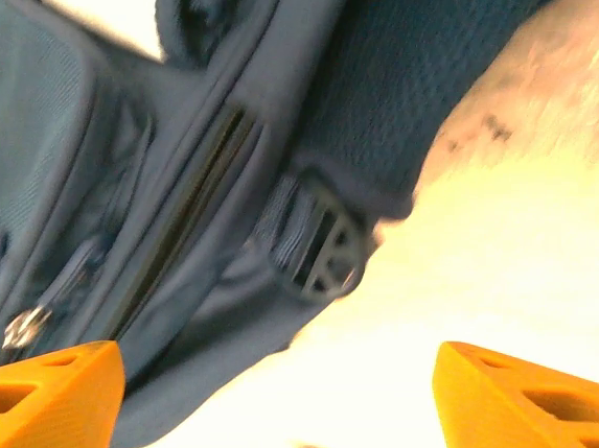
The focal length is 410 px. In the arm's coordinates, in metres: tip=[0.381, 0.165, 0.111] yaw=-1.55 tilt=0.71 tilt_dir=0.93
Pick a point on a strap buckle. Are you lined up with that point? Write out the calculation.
Strap buckle: at (322, 254)
Spot straight below the gripper: (409, 281)
Gap right in the image ≈ -0.004 m
Gap up in the image ≈ 0.021 m
Image right, in the arm's axes = (cos(yaw), sin(yaw)) = (cos(-1.55), sin(-1.55)) = (0.021, -1.000)
Image up, in the arm's axes = (-sin(yaw), cos(yaw)) = (1.000, 0.021)
Move = gap right × image right + gap up × image up = -0.004 × (0.021, -1.000) + 0.021 × (1.000, 0.021) = (0.021, 0.004) m
Target = tip + move = (0.381, 0.165) + (0.021, 0.004) = (0.402, 0.169) m
Length of the move = √(0.021² + 0.004²) = 0.021 m
Lined up (within 0.02 m)? 0.021 ≥ 0.02, so no
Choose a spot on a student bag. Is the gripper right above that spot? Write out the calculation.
Student bag: at (204, 121)
Spot straight below the gripper: (409, 281)
Gap right in the image ≈ -0.035 m
Gap up in the image ≈ 0.059 m
Image right, in the arm's axes = (cos(yaw), sin(yaw)) = (cos(-1.55), sin(-1.55)) = (0.021, -1.000)
Image up, in the arm's axes = (-sin(yaw), cos(yaw)) = (1.000, 0.021)
Move = gap right × image right + gap up × image up = -0.035 × (0.021, -1.000) + 0.059 × (1.000, 0.021) = (0.058, 0.036) m
Target = tip + move = (0.381, 0.165) + (0.058, 0.036) = (0.439, 0.201) m
Length of the move = √(0.058² + 0.036²) = 0.068 m
Lined up (within 0.02 m)? 0.068 ≥ 0.02, so no
